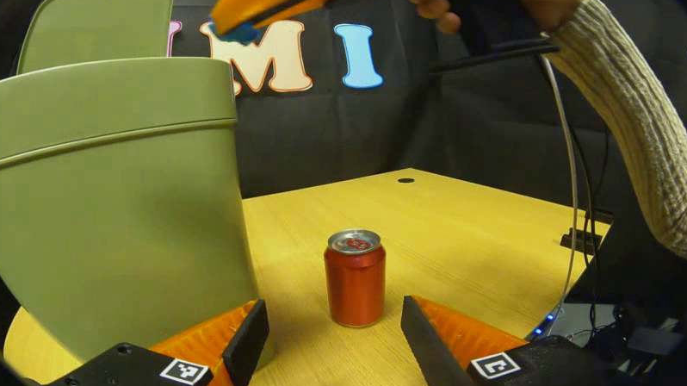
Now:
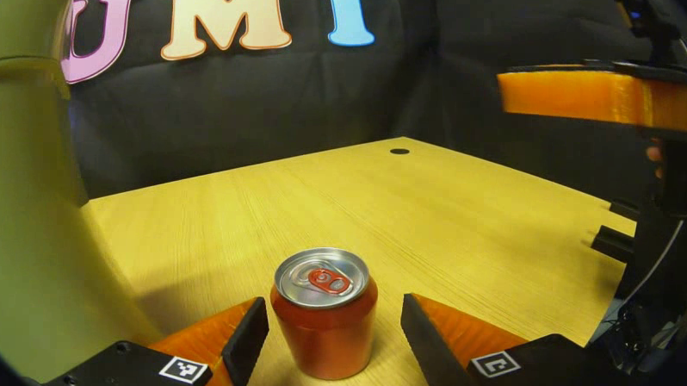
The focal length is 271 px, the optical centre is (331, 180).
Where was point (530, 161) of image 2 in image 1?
[523, 183]
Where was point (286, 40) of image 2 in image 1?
[307, 84]
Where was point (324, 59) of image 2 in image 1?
[339, 101]
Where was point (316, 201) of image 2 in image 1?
[338, 219]
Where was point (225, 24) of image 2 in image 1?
[255, 68]
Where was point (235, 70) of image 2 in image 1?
[266, 110]
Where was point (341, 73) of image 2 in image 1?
[354, 113]
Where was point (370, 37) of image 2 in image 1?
[379, 79]
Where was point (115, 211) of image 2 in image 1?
hidden
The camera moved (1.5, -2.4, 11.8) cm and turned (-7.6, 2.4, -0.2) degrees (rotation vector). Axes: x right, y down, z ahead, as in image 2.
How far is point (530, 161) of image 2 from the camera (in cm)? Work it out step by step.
Match in image 1: (523, 183)
Lens distortion: too large to triangulate
Depth: about 68.2 cm
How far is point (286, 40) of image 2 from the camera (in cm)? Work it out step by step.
Match in image 1: (307, 84)
Lens distortion: too large to triangulate
Depth: about 63.7 cm
